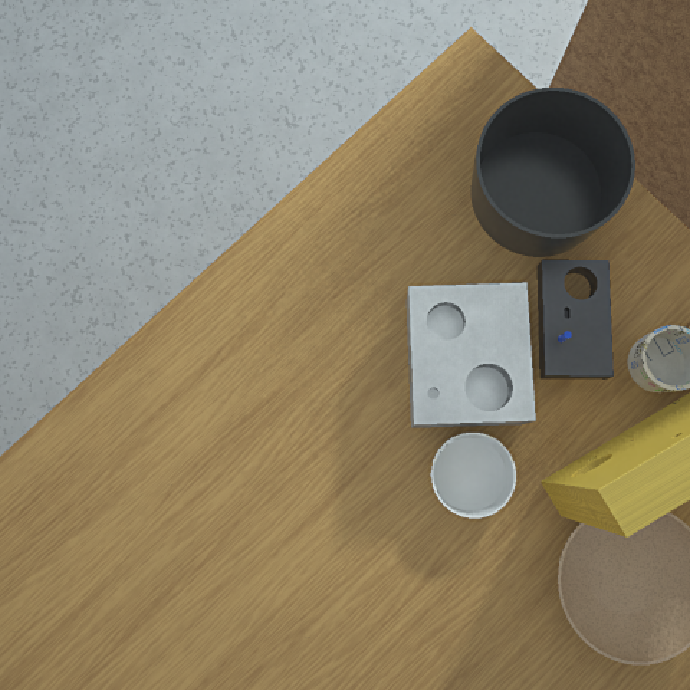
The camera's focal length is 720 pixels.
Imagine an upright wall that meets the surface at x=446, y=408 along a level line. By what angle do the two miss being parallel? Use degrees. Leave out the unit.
90
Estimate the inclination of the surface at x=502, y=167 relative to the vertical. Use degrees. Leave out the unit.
90
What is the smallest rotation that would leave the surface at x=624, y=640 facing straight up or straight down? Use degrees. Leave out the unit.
40
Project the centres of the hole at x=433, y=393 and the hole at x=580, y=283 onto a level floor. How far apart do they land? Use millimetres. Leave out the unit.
205
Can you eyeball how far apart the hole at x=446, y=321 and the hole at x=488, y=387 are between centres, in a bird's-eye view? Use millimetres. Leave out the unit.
79
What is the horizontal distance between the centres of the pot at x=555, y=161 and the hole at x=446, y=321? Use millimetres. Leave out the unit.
197
